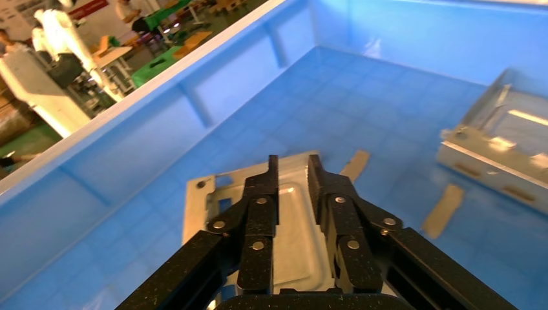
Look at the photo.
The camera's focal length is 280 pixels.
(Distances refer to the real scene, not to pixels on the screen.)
Pixel (x=340, y=24) and pixel (x=270, y=47) sit about 0.079 m from each other.
Seen from the camera, pixel (x=346, y=49) lies at a depth of 0.315 m.
The actual distance between pixel (x=503, y=43) and pixel (x=111, y=293) is close to 0.338 m.
Relative to the camera, pixel (x=368, y=117) sits at a depth of 0.247 m.
Behind pixel (x=503, y=43), at a greater camera distance, sits pixel (x=270, y=47), by 0.087 m.
